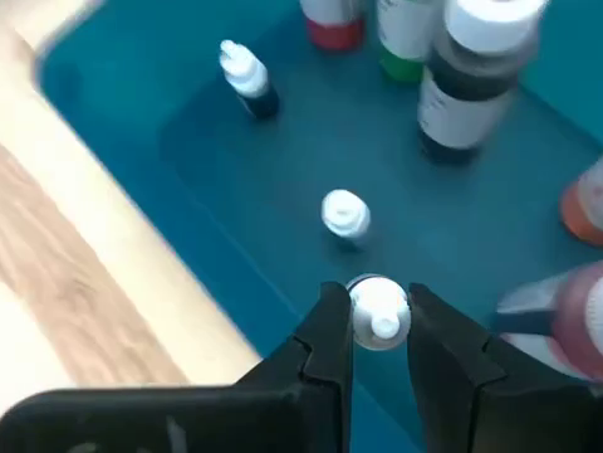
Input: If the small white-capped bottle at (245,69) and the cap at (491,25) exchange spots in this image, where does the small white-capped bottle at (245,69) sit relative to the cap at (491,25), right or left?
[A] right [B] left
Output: A
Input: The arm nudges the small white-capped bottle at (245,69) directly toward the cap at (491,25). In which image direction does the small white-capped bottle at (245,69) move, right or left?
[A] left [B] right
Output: B
